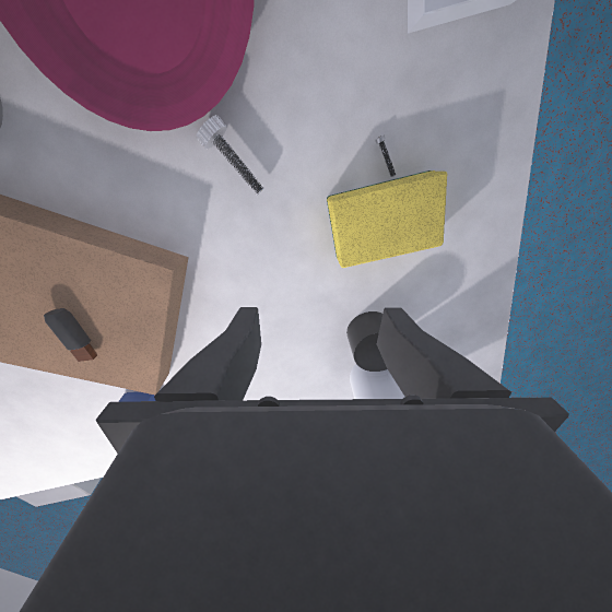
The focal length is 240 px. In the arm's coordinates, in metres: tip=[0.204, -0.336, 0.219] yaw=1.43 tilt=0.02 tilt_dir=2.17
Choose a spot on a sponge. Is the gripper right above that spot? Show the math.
Sponge: at (388, 218)
Spot straight below the gripper: (306, 239)
Gap right in the picture ≈ 0.069 m
Gap up in the picture ≈ 0.027 m
Picture right, in the arm's axes = (cos(yaw), sin(yaw)) = (cos(1.43), sin(1.43)) = (0.140, 0.990)
Picture up, in the arm's axes = (-sin(yaw), cos(yaw)) = (-0.990, 0.140)
Move = gap right × picture right + gap up × picture up = 0.069 × (0.140, 0.990) + 0.027 × (-0.990, 0.140) = (-0.017, 0.072) m
Goal = tip + move = (0.204, -0.336) + (-0.017, 0.072) = (0.187, -0.264) m
Distance to move = √((-0.017)² + 0.072²) = 0.074 m
Lined up (within 0.02 m)? 0.074 ≥ 0.02, so no
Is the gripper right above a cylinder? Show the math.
Cylinder: at (366, 341)
Spot straight below the gripper: (306, 239)
Gap right in the picture ≈ 0.063 m
Gap up in the picture ≈ -0.096 m
Picture right, in the arm's axes = (cos(yaw), sin(yaw)) = (cos(1.43), sin(1.43)) = (0.140, 0.990)
Picture up, in the arm's axes = (-sin(yaw), cos(yaw)) = (-0.990, 0.140)
Move = gap right × picture right + gap up × picture up = 0.063 × (0.140, 0.990) + (-0.096) × (-0.990, 0.140) = (0.104, 0.049) m
Goal = tip + move = (0.204, -0.336) + (0.104, 0.049) = (0.308, -0.287) m
Distance to move = √(0.104² + 0.049²) = 0.115 m
Lined up (within 0.02 m)? 0.115 ≥ 0.02, so no
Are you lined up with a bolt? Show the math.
Bolt: at (386, 154)
Spot straight below the gripper: (306, 239)
Gap right in the picture ≈ 0.065 m
Gap up in the picture ≈ 0.074 m
Picture right, in the arm's axes = (cos(yaw), sin(yaw)) = (cos(1.43), sin(1.43)) = (0.140, 0.990)
Picture up, in the arm's axes = (-sin(yaw), cos(yaw)) = (-0.990, 0.140)
Move = gap right × picture right + gap up × picture up = 0.065 × (0.140, 0.990) + 0.074 × (-0.990, 0.140) = (-0.064, 0.075) m
Goal = tip + move = (0.204, -0.336) + (-0.064, 0.075) = (0.140, -0.261) m
Distance to move = √((-0.064)² + 0.075²) = 0.099 m
Lined up (within 0.02 m)? 0.099 ≥ 0.02, so no
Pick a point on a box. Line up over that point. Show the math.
Box: at (95, 290)
Spot straight below the gripper: (306, 239)
Gap right in the picture ≈ -0.196 m
Gap up in the picture ≈ -0.038 m
Picture right, in the arm's axes = (cos(yaw), sin(yaw)) = (cos(1.43), sin(1.43)) = (0.140, 0.990)
Picture up, in the arm's axes = (-sin(yaw), cos(yaw)) = (-0.990, 0.140)
Move = gap right × picture right + gap up × picture up = -0.196 × (0.140, 0.990) + (-0.038) × (-0.990, 0.140) = (0.010, -0.199) m
Goal = tip + move = (0.204, -0.336) + (0.010, -0.199) = (0.214, -0.535) m
Distance to move = √(0.010² + (-0.199)²) = 0.199 m
Lined up already (within 0.02 m)? 0.199 ≥ 0.02, so no
